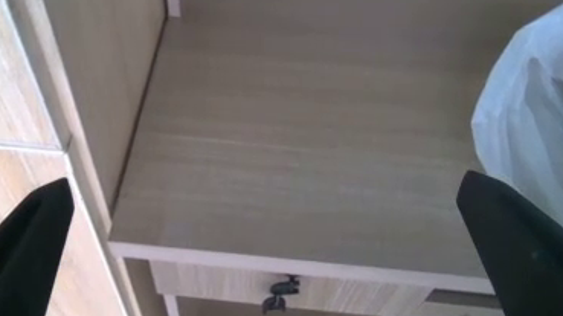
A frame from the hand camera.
the spot at (403, 107) z distance from camera:
57.0 centimeters
which nearer the spot at (456, 58) or the spot at (72, 263):
the spot at (72, 263)
shallower of the spot at (286, 214) and the spot at (341, 132):
the spot at (286, 214)
the spot at (17, 3) depth estimate:
26.1 centimeters
the spot at (5, 145) depth (from camera):
34.3 centimeters
the spot at (403, 107) to the spot at (341, 132) straight line:
8.1 centimeters
spatial distance the spot at (5, 145) to the spot at (456, 58):
50.2 centimeters
